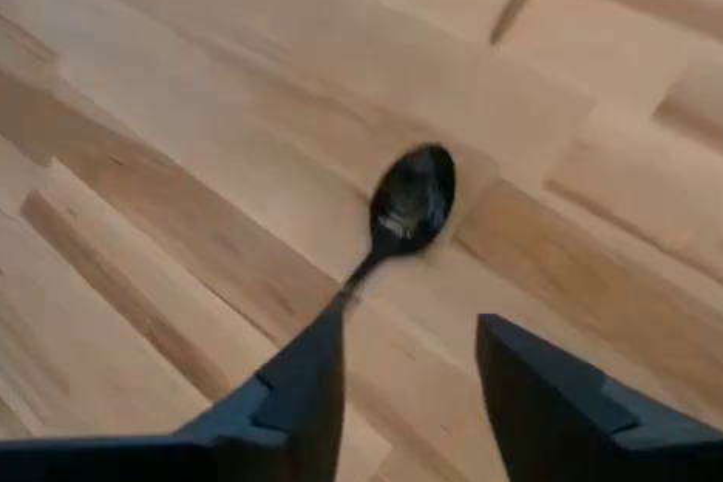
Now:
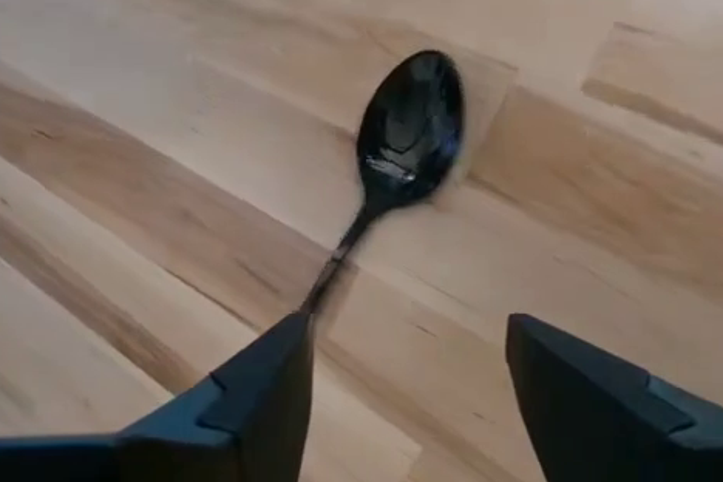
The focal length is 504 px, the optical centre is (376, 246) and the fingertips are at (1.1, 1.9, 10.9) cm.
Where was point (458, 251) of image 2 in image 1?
[439, 296]
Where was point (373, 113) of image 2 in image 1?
[387, 182]
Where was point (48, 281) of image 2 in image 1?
[101, 282]
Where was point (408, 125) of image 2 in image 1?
[410, 196]
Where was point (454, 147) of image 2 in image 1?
[444, 217]
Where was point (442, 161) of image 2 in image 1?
[434, 227]
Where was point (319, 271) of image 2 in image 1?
[329, 299]
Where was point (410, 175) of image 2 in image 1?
[407, 233]
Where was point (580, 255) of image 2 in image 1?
[532, 310]
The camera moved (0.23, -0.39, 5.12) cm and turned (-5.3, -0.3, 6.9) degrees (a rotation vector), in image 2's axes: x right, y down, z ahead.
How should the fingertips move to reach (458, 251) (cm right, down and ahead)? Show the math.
Same point in image 1: (439, 296)
Lens distortion: small
Corrected for the turn = (439, 296) rotated by (5.3, 0.3, -6.9) degrees = (444, 241)
Parallax in x = 444 - 458 = -14 px
Pixels from centre = 444 - 376 = 68 px
Depth = (focal length × move right - pixels from centre × move ahead) / parallax = (504 × 0.23 - 68 × 5.12) / (-14) = (115.92 - 348.16) / (-14) = -232.24 / (-14) = 16.6 cm
Right of the camera = (x - centre x) × depth / focal length = (458 - 376) × 16.6 / 504 = 2.7 cm
Down from the camera = (y - centre y) × depth / focal length = (251 - 246) × 16.6 / 504 = 0.2 cm
From the fingertips = (right, down, depth) - fingertips = (2.7, 0.2, 16.6) - (1.1, 1.9, 10.9) = (1.6, -1.7, 5.7) cm
Between the fingers? no
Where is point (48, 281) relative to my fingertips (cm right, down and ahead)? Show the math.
Same point in image 1: (101, 282)
Lens distortion: small
Corrected for the turn = (101, 282) rotated by (5.3, 0.3, -6.9) degrees = (109, 268)
Parallax in x = 109 - 48 = 61 px
Pixels from centre = 109 - 376 = -267 px
Depth = (focal length × move right - pixels from centre × move ahead) / parallax = (504 × 0.23 - (-267) × 5.12) / 61 = (115.92 - (-1367.04)) / 61 = 1482.96 / 61 = 24.3 cm
Right of the camera = (x - centre x) × depth / focal length = (48 - 376) × 24.3 / 504 = -15.8 cm
Down from the camera = (y - centre y) × depth / focal length = (281 - 246) × 24.3 / 504 = 1.7 cm
From the fingertips = (right, down, depth) - fingertips = (-15.8, 1.7, 24.3) - (1.1, 1.9, 10.9) = (-16.9, -0.2, 13.4) cm
Between the fingers? no
